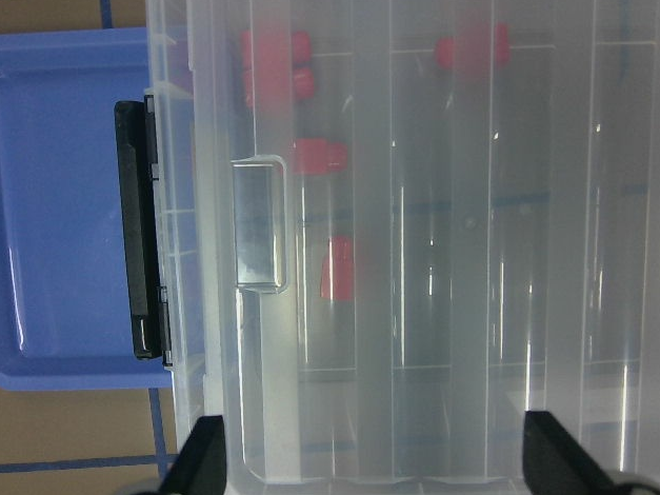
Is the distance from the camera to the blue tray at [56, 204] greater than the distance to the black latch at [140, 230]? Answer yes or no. yes
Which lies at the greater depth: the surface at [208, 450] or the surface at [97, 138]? surface at [97, 138]
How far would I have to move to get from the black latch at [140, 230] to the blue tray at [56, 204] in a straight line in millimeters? 209
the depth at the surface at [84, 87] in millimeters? 466
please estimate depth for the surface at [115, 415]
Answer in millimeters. 501
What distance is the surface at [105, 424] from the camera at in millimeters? 502
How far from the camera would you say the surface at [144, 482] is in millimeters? 506
